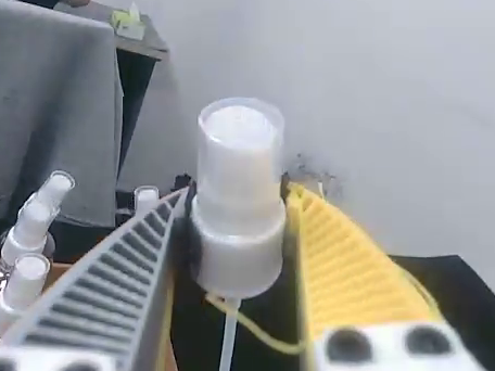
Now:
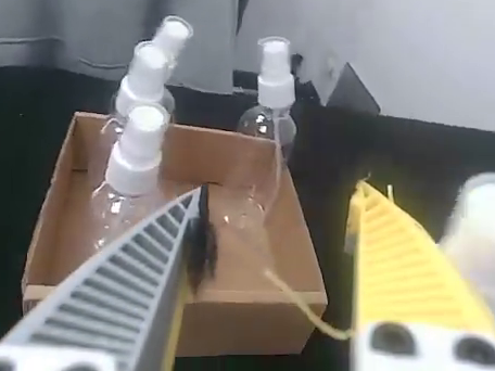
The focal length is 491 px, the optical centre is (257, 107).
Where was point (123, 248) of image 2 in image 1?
on the gripper
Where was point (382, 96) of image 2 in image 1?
hidden
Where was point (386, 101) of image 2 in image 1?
hidden
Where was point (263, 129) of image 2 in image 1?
hidden
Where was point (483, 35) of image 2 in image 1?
[341, 158]
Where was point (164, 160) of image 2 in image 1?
hidden
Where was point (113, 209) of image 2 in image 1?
out of view
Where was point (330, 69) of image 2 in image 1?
hidden
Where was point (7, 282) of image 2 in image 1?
out of view
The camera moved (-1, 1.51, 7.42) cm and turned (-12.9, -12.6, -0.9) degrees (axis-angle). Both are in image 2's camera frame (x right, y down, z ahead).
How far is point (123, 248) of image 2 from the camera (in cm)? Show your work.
In image 1: it moves with the camera, so can't triangulate
Depth by eye: about 9.6 cm
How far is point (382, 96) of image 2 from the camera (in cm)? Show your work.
In image 1: hidden, so can't triangulate
Depth by eye: about 114.2 cm
